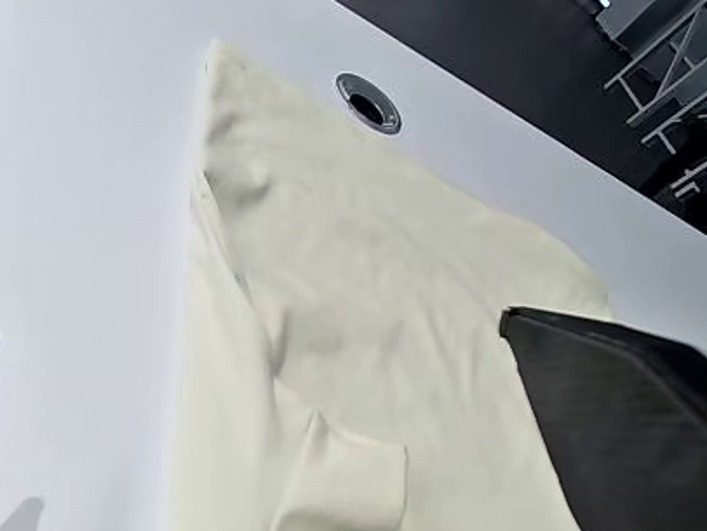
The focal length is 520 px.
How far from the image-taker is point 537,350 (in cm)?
9.3

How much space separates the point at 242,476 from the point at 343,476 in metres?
0.038

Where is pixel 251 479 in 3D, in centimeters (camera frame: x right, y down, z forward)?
(-3.3, 6.9, 16.3)

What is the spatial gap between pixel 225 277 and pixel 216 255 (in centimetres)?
1.2

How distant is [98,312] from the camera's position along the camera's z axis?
172mm

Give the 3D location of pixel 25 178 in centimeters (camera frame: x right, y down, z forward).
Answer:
(-12.3, -3.3, 18.9)

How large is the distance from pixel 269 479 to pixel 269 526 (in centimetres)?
1.5

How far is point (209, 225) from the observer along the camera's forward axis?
22.5 cm

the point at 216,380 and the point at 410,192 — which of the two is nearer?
the point at 216,380

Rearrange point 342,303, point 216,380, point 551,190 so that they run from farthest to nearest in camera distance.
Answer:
point 551,190 → point 342,303 → point 216,380

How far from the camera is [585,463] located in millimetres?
78

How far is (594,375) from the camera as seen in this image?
7.7 cm

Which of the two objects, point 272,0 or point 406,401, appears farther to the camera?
point 272,0

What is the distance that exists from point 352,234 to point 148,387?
0.489 ft

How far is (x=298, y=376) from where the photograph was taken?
206 millimetres

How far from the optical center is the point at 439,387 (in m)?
0.251

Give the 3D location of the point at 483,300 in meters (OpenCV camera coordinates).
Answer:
(0.075, 0.021, 0.318)

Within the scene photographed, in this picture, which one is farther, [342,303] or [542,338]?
[342,303]

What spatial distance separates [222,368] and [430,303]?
0.136m

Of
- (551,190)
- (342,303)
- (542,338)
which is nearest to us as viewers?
(542,338)

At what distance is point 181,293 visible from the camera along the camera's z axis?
197 mm

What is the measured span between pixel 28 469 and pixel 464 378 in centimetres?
19.6

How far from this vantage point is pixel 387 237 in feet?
0.989
